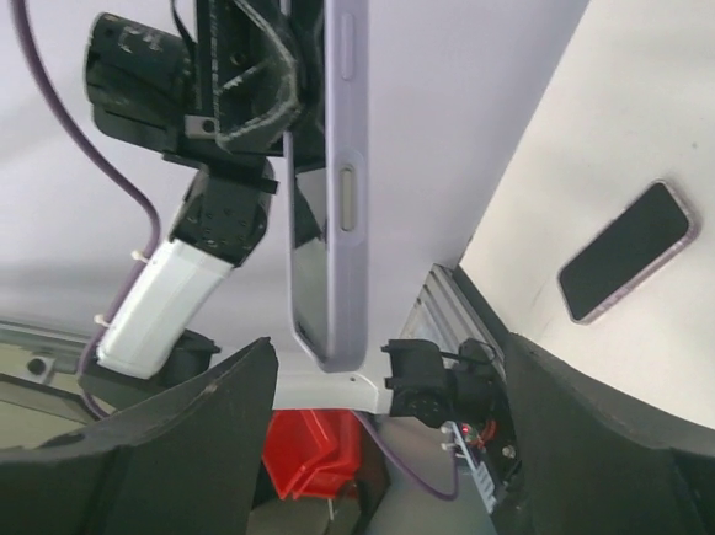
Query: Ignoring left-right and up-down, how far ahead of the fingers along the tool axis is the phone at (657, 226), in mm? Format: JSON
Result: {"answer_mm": 235}
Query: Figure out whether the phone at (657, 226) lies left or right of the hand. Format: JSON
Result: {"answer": "right"}
